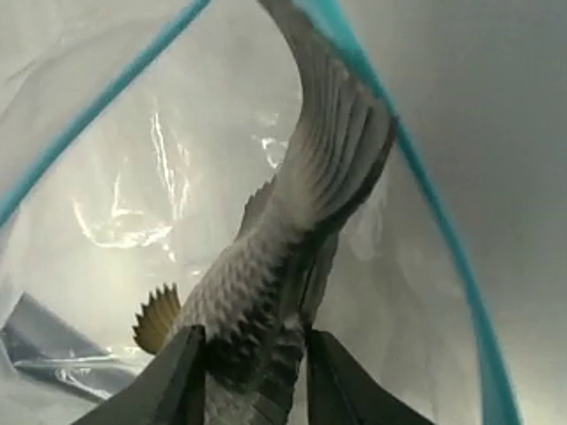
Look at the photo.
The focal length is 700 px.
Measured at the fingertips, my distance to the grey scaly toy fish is 12mm.
